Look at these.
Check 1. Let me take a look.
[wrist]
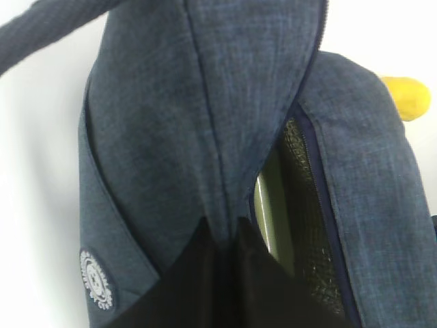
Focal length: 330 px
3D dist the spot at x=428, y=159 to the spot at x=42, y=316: 17.5 in
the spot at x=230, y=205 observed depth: 3.9 in
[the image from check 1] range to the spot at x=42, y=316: 10.8 in
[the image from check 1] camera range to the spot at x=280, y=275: 3.0 in
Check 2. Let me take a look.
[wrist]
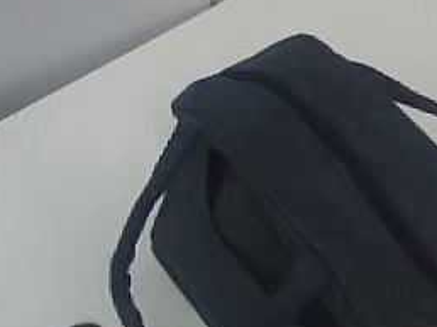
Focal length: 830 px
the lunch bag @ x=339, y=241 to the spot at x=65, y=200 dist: 11.6 in
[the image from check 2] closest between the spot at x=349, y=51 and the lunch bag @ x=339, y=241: the lunch bag @ x=339, y=241
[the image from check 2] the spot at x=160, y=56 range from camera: 28.3 in
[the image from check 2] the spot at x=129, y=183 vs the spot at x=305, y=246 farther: the spot at x=129, y=183
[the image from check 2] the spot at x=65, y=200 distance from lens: 25.1 in
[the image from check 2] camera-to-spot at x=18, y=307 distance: 23.1 in
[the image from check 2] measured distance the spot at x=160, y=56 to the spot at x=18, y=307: 9.9 in
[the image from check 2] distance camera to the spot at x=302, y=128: 17.2 in
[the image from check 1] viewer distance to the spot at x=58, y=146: 11.0 in
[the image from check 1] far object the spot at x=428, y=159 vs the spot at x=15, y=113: the spot at x=428, y=159
